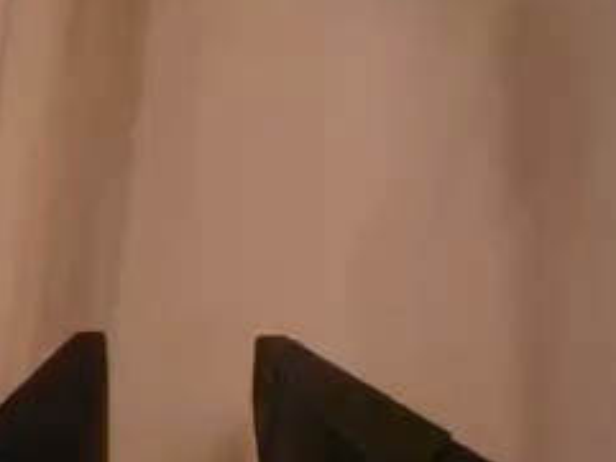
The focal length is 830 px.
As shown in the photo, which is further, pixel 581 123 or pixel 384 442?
pixel 581 123

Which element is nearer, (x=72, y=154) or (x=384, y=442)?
(x=384, y=442)

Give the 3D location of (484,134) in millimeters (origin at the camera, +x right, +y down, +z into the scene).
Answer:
(49, -28, 256)

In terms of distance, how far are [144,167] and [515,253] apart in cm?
11.0

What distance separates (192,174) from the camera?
255 millimetres

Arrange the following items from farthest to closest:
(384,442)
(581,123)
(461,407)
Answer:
1. (581,123)
2. (461,407)
3. (384,442)

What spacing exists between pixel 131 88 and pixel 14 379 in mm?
100

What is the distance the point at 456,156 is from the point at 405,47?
0.038 m

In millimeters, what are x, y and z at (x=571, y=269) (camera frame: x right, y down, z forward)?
(69, 11, 245)

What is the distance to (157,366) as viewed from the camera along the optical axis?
23.9 cm

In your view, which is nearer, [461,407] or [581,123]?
[461,407]

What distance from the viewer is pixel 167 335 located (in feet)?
0.793

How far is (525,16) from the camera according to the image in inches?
10.44

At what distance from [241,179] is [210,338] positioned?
0.049 m

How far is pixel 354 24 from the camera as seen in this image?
0.875 ft

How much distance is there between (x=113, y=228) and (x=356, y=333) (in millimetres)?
79

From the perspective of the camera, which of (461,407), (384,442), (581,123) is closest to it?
(384,442)

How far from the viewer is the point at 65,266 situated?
248 millimetres

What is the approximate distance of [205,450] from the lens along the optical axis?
233 mm

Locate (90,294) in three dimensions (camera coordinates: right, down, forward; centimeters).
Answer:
(-6.6, 2.0, 24.5)

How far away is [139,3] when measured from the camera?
0.890 ft

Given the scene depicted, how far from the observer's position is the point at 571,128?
25.6cm

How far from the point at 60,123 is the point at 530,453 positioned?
0.168 m
